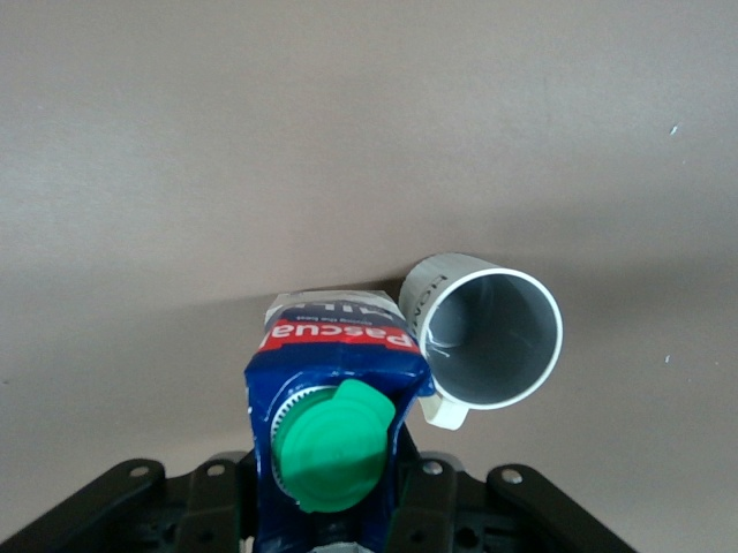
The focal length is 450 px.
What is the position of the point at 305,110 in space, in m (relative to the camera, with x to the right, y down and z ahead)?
(-0.047, -0.118, 0.307)

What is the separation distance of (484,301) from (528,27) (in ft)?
0.647

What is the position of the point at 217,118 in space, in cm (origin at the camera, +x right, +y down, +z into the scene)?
(-10.6, -11.1, 30.3)

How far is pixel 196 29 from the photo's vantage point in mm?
291

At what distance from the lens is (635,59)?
0.323 m

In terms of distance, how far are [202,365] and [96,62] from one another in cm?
21.7

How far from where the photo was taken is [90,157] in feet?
0.981

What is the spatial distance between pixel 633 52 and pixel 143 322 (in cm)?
40.7

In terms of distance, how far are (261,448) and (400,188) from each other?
24.0 cm

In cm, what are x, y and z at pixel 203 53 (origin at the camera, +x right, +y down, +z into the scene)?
(-11.2, -15.1, 29.4)

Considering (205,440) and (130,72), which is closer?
(130,72)

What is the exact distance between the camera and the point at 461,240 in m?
0.335

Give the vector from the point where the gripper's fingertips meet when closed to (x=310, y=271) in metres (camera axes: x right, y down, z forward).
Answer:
(-0.035, -0.070, 0.163)

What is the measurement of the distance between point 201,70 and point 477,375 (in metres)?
0.273

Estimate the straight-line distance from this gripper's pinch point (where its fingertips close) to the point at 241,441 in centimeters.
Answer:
21.4

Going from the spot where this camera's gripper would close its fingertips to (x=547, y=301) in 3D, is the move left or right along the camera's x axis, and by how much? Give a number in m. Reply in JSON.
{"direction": "right", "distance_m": 0.108}

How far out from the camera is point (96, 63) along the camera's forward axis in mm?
289

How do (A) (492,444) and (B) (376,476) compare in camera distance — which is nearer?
(B) (376,476)

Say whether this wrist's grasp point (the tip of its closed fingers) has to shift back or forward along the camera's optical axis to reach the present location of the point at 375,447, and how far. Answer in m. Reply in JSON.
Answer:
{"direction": "back", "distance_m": 0.050}

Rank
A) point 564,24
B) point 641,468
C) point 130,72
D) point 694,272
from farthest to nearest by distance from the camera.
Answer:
point 641,468, point 694,272, point 564,24, point 130,72

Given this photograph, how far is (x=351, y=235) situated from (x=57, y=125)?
208 mm

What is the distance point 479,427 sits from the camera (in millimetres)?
365

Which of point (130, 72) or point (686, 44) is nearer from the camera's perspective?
point (130, 72)

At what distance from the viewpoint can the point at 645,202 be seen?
0.344 m

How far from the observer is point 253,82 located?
11.84 inches

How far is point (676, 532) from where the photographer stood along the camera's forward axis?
404 millimetres

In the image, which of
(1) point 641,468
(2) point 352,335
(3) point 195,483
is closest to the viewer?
(3) point 195,483
